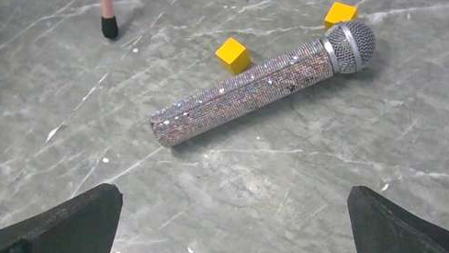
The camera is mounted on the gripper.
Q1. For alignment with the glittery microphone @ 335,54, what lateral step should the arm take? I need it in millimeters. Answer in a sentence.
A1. The off-center distance of the glittery microphone @ 335,54 from the gripper centerline is 87 mm right.

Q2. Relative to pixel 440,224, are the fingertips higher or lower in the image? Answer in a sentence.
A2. In the image, the fingertips appear higher than pixel 440,224.

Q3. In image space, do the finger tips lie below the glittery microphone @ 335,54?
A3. Yes.

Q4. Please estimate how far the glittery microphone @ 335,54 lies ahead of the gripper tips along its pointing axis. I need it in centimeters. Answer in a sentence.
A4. The along-axis distance from the fingertips to the glittery microphone @ 335,54 works out to 22.0 cm.

